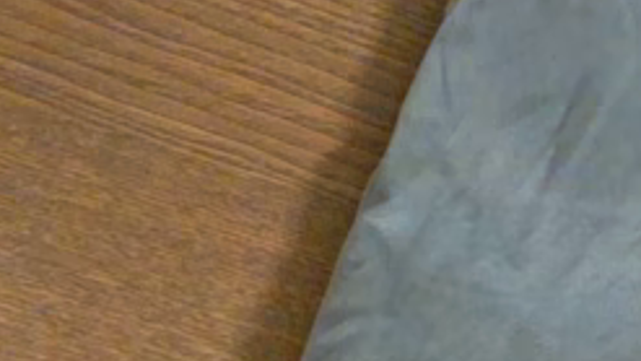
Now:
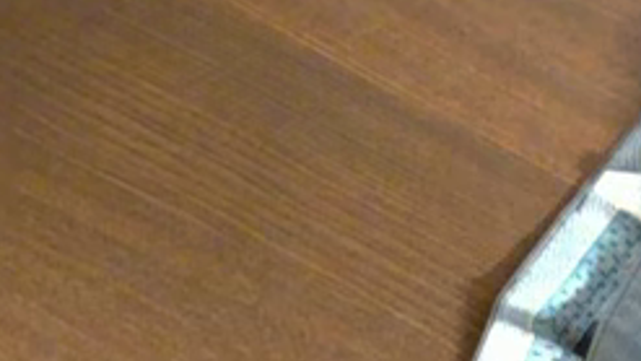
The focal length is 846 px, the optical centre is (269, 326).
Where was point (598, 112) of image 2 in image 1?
out of view
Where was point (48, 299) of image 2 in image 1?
out of view
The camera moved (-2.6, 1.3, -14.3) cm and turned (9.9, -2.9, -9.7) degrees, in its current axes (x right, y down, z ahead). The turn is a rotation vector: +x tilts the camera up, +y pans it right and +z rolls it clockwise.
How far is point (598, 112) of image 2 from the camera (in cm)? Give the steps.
In image 1: out of view, so can't triangulate
Depth by eye ≈ 42.8 cm
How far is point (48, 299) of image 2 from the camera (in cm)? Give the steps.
In image 1: out of view, so can't triangulate
Depth by eye ≈ 40.1 cm
